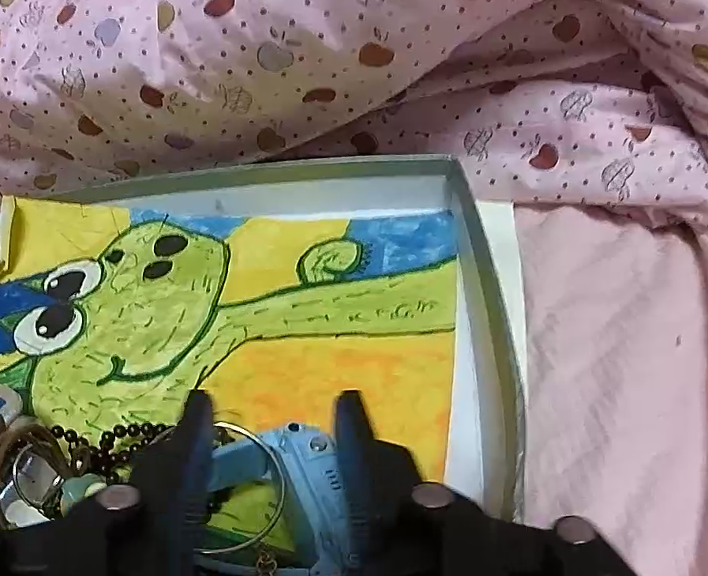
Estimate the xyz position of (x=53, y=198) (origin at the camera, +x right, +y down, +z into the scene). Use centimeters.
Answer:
(-22.3, -6.8, 31.0)

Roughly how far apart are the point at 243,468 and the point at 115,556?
91 mm

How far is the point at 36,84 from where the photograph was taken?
247 mm

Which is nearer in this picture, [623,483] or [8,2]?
[623,483]

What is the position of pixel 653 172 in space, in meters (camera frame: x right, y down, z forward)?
(0.179, -0.065, 0.241)

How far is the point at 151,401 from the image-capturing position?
204mm

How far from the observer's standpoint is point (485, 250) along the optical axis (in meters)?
0.215

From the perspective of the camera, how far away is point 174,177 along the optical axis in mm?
301

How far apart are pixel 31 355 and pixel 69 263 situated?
87mm

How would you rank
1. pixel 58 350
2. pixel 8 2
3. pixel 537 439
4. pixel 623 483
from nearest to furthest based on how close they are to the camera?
1. pixel 623 483
2. pixel 537 439
3. pixel 58 350
4. pixel 8 2

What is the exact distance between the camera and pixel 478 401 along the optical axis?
7.55 inches

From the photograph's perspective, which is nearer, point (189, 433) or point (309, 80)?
point (189, 433)

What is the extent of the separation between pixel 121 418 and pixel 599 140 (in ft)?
0.999

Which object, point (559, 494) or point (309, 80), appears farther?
point (309, 80)

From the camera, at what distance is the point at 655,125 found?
253mm

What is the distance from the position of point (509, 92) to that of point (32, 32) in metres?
0.332

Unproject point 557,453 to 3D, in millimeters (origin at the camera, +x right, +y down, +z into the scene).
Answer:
(79, 61, 166)

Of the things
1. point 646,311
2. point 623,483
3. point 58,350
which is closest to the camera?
point 623,483

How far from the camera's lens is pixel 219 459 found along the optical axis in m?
0.141

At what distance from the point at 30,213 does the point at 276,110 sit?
8.06 inches

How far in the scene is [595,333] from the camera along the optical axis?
206 mm

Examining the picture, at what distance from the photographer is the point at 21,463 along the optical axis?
15.4 centimetres

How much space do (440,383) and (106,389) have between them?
0.510 feet
